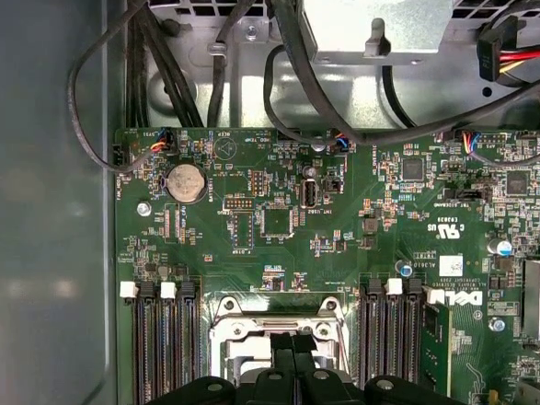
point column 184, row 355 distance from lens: 8 in
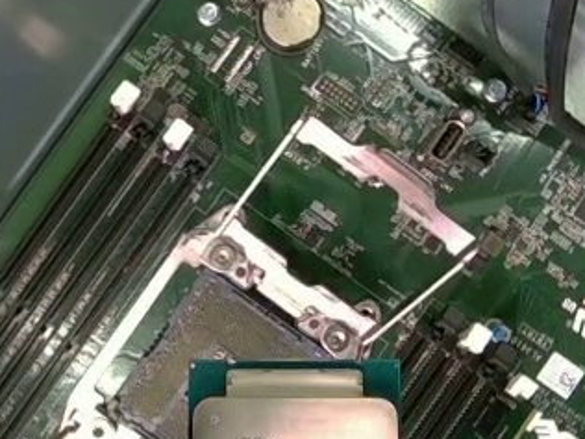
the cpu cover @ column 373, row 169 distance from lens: 10 in
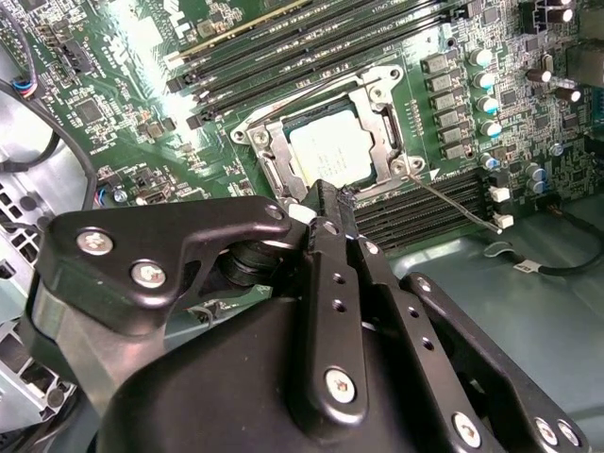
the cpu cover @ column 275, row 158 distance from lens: 9 in
